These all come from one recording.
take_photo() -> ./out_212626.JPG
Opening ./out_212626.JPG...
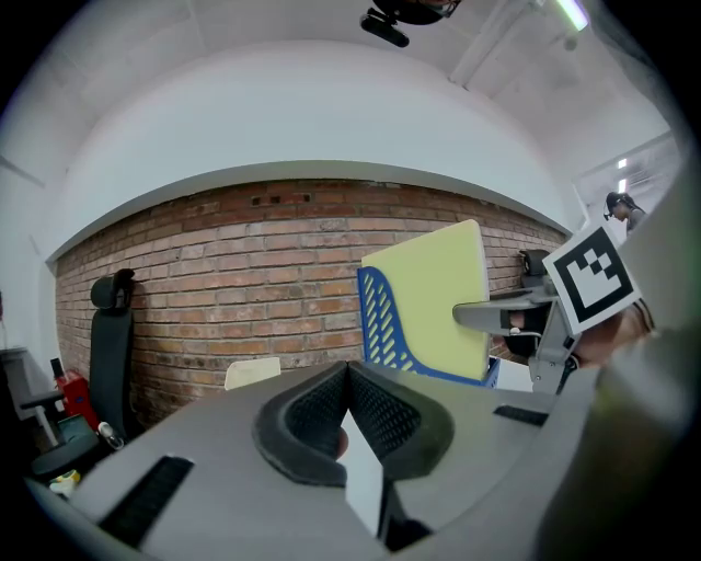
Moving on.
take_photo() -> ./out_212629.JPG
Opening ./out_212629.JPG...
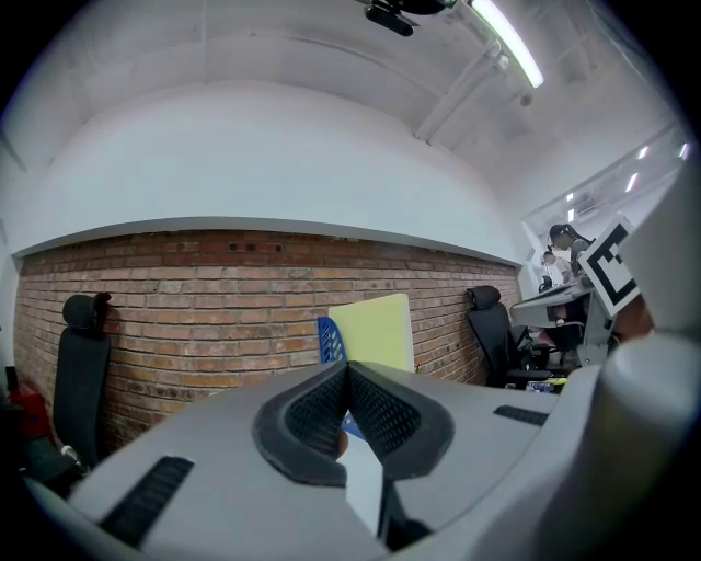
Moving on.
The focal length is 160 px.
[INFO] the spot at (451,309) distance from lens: 991 millimetres.
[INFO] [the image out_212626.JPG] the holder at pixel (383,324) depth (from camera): 306 millimetres.
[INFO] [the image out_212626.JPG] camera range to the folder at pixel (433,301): 224 millimetres.
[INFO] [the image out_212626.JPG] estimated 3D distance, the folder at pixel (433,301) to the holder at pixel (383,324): 112 millimetres.
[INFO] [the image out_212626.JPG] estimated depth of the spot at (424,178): 561 millimetres.
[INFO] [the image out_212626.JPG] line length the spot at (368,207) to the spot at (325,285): 346 millimetres.
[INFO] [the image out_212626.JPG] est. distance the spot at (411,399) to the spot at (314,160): 598 millimetres.
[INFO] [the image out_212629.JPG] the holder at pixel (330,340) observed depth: 420 millimetres.
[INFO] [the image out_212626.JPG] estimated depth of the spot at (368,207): 614 millimetres.
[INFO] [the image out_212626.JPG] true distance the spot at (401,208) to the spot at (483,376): 645 millimetres.
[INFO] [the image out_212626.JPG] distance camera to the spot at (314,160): 449 millimetres.
